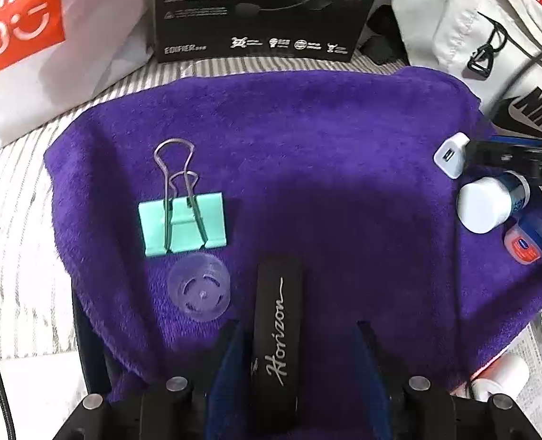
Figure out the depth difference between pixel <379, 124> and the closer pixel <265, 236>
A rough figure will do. About 7 cm
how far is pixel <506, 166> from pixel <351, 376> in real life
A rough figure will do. About 17 cm
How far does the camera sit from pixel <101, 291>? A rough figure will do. About 10 cm
